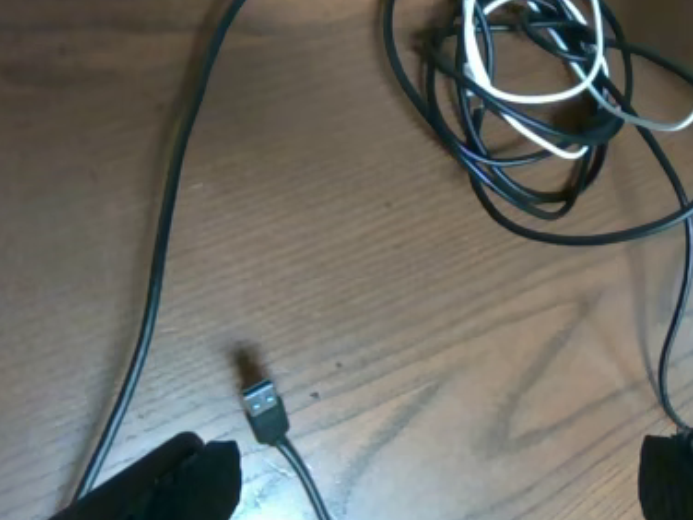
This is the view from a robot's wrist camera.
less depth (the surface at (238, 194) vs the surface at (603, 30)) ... the surface at (238, 194)
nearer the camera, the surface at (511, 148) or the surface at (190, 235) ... the surface at (190, 235)
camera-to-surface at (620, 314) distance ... 33.9 cm
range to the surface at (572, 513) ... 32.1 cm
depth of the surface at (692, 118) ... 35.7 cm
